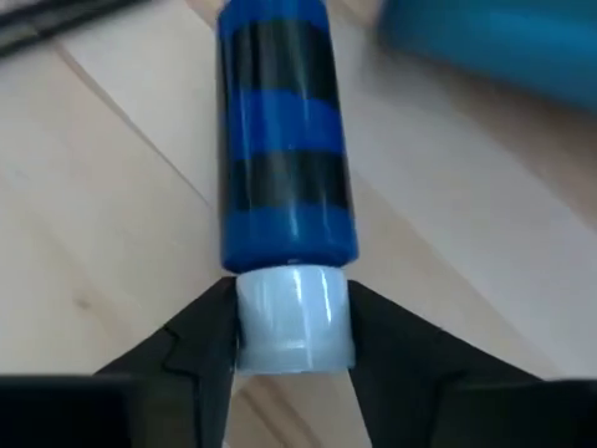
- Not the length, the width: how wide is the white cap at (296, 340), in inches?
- The white cap at (296, 340): about 1.0 inches.
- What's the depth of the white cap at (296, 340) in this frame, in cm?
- 8.7 centimeters from the camera.
